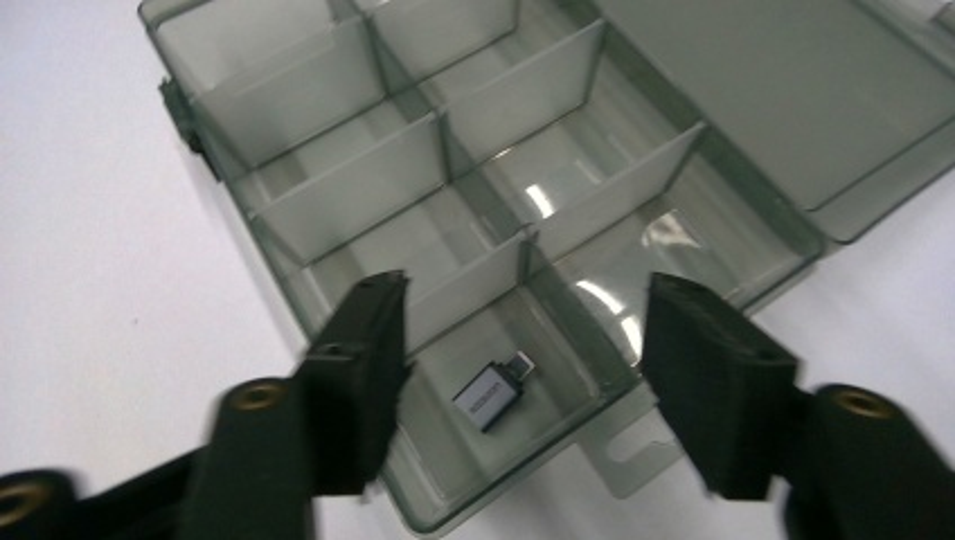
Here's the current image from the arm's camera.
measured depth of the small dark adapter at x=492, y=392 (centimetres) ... 15.3
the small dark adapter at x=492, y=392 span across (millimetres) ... 14
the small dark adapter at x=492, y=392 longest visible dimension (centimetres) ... 2.6
